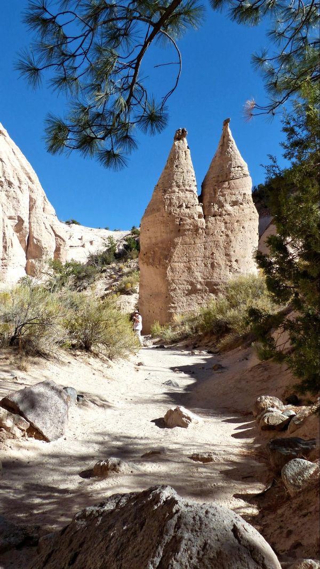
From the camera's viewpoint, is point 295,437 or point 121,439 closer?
point 295,437

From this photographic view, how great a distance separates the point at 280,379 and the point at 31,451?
3426mm

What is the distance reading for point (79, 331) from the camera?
6.41 metres

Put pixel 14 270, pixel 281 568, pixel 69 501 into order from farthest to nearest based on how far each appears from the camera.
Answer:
1. pixel 14 270
2. pixel 69 501
3. pixel 281 568

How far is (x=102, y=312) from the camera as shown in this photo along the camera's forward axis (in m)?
6.77

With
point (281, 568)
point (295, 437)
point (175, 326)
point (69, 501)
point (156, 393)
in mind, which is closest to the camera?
point (281, 568)

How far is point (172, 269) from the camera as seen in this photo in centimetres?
1253

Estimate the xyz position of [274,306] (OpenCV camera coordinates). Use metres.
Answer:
(2.82, 0.55, 8.88)

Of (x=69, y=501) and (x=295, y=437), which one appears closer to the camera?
(x=69, y=501)

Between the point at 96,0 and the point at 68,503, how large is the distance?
475 cm

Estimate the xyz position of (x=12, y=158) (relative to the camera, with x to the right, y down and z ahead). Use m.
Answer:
(-10.08, -8.64, 24.61)

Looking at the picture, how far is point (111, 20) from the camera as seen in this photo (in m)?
3.69

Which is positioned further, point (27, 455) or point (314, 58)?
point (314, 58)

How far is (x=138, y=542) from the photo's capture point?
1283 mm

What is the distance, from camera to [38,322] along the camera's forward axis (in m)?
5.40

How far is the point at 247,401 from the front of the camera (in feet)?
16.3

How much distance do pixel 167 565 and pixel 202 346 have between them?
369 inches

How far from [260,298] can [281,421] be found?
23.7 feet

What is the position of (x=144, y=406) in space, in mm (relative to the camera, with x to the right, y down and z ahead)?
(-215, 1662, 4922)

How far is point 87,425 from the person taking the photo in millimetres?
3896

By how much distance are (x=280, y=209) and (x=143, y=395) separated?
13.6 feet

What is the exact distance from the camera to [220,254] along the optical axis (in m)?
12.6

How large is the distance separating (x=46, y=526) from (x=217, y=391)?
394cm
